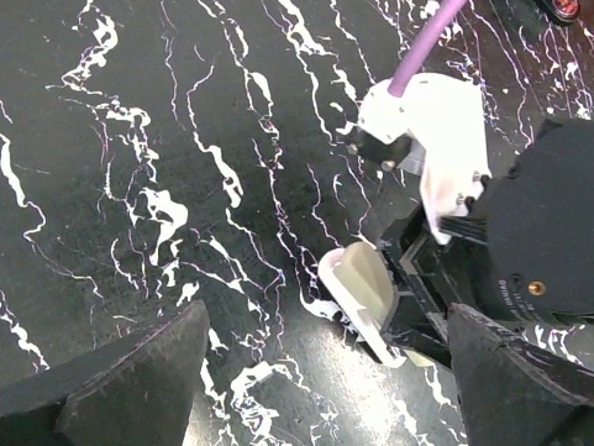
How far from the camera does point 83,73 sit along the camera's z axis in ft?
1.259

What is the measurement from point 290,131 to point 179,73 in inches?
3.88

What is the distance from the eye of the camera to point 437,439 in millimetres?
365

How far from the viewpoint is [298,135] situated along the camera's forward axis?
40.1cm

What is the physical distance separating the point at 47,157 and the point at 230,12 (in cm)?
18.6

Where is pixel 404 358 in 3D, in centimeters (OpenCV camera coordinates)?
(8.5, 10.8, 37.2)

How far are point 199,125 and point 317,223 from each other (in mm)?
121

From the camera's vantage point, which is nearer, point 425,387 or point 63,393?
point 63,393

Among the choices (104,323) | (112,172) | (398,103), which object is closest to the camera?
(398,103)

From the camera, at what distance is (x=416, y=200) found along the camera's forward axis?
0.406 meters

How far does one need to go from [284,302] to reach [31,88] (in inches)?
9.71

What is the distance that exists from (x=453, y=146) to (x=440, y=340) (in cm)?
12.3

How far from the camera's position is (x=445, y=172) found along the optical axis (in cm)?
22.4

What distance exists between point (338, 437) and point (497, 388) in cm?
28.3

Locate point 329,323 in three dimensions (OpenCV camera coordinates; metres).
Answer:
(0.025, 0.078, 0.372)

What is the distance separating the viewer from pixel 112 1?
15.75 inches

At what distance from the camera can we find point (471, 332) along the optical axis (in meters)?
0.121

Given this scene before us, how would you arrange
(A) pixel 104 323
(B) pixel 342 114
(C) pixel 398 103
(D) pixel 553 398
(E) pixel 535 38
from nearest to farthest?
(D) pixel 553 398
(C) pixel 398 103
(A) pixel 104 323
(B) pixel 342 114
(E) pixel 535 38

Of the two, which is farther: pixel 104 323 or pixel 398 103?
pixel 104 323

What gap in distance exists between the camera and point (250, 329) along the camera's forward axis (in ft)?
1.186

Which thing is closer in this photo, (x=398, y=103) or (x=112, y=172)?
(x=398, y=103)

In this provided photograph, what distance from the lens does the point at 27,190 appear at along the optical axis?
0.358m

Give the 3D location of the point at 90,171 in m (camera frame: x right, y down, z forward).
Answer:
(-0.152, -0.038, 0.368)
